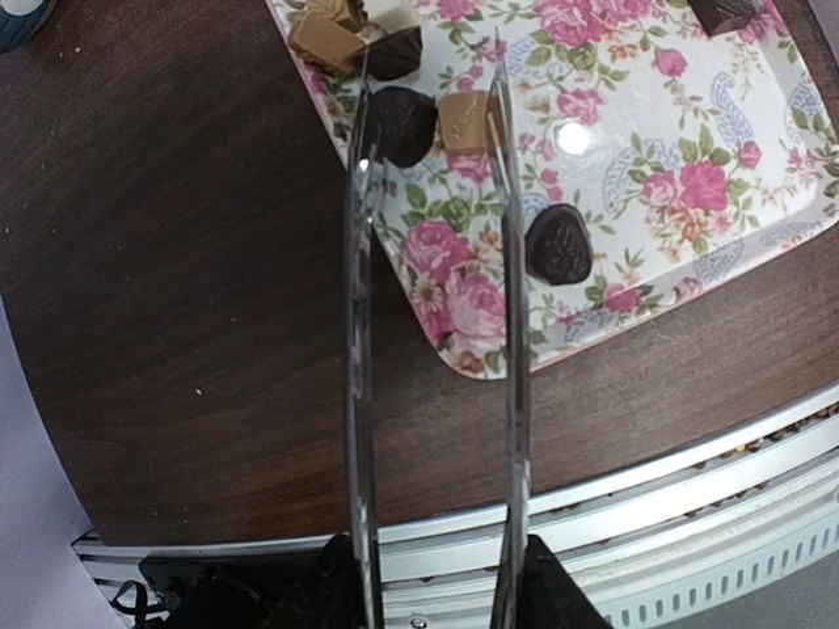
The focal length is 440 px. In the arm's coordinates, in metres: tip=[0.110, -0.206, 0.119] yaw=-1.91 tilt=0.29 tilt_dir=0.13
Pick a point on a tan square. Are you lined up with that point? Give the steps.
Tan square: at (462, 110)
Going straight down, the gripper lands at: (468, 401)
Error right in the image ≈ -0.002 m
Error up in the image ≈ 0.126 m
Image right, in the arm's axes = (cos(yaw), sin(yaw)) = (cos(-1.91), sin(-1.91)) = (-0.333, -0.943)
Image up, in the arm's axes = (-sin(yaw), cos(yaw)) = (0.943, -0.333)
Move = error right × image right + error up × image up = -0.002 × (-0.333, -0.943) + 0.126 × (0.943, -0.333) = (0.119, -0.040) m
New position = tip + move = (0.110, -0.206) + (0.119, -0.040) = (0.229, -0.246) m
Distance to move = √(0.119² + (-0.040)²) = 0.126 m
Lined up (within 0.02 m)? 0.126 ≥ 0.02, so no
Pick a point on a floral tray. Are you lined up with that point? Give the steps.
Floral tray: at (688, 143)
Going straight down, the gripper lands at: (468, 401)
Error right in the image ≈ 0.097 m
Error up in the image ≈ 0.120 m
Image right, in the arm's axes = (cos(yaw), sin(yaw)) = (cos(-1.91), sin(-1.91)) = (-0.333, -0.943)
Image up, in the arm's axes = (-sin(yaw), cos(yaw)) = (0.943, -0.333)
Move = error right × image right + error up × image up = 0.097 × (-0.333, -0.943) + 0.120 × (0.943, -0.333) = (0.081, -0.131) m
New position = tip + move = (0.110, -0.206) + (0.081, -0.131) = (0.191, -0.337) m
Distance to move = √(0.081² + (-0.131)²) = 0.154 m
Lined up (within 0.02 m)? 0.154 ≥ 0.02, so no
